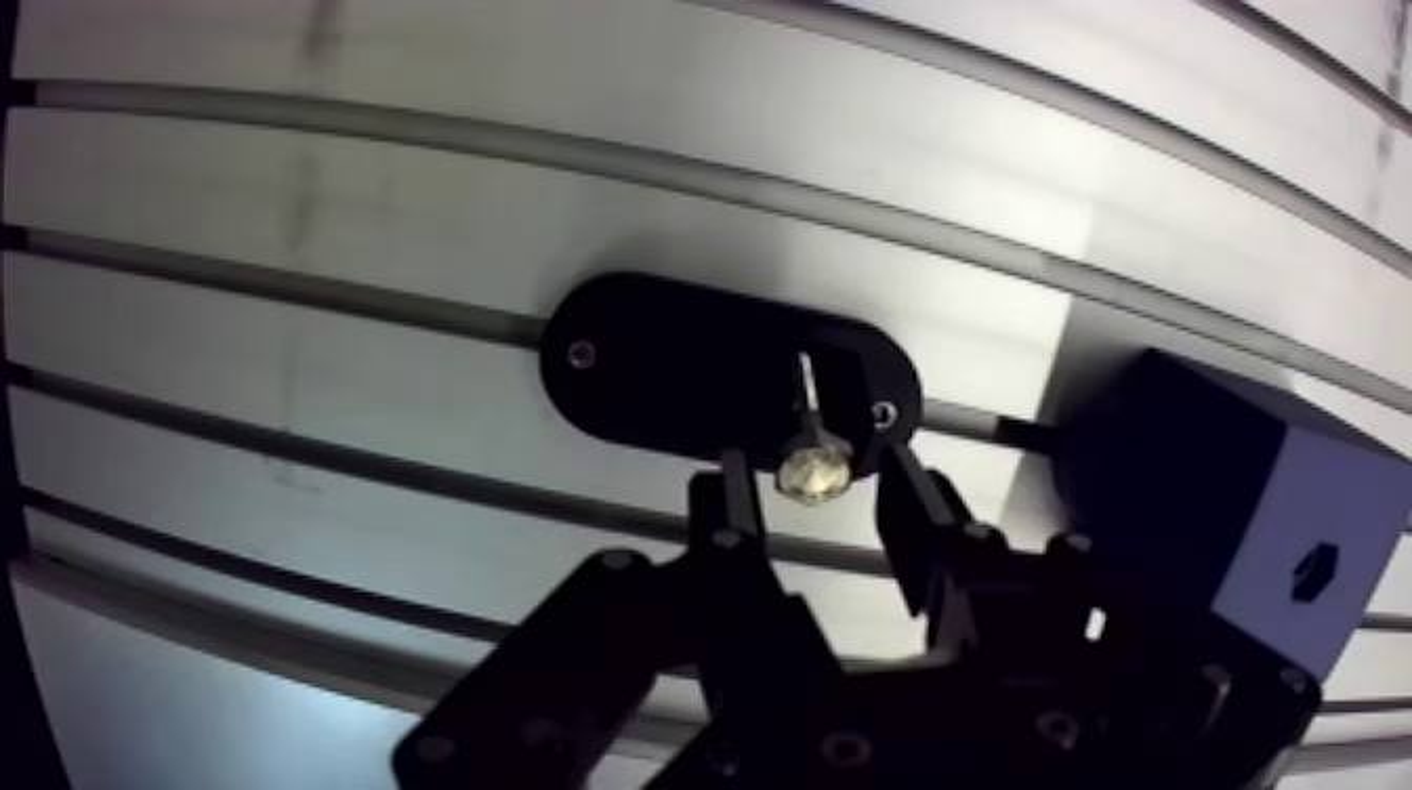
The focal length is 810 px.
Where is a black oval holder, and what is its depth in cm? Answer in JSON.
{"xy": [669, 351], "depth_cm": 20.7}
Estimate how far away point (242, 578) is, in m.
0.24
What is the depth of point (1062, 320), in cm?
21.6
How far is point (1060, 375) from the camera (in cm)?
22.2
